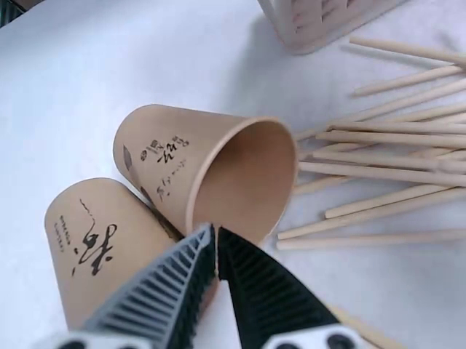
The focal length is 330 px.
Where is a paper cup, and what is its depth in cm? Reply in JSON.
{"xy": [219, 169], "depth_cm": 20.5}
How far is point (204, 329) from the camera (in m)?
0.18
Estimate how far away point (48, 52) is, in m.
0.35
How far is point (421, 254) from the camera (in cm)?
16.2
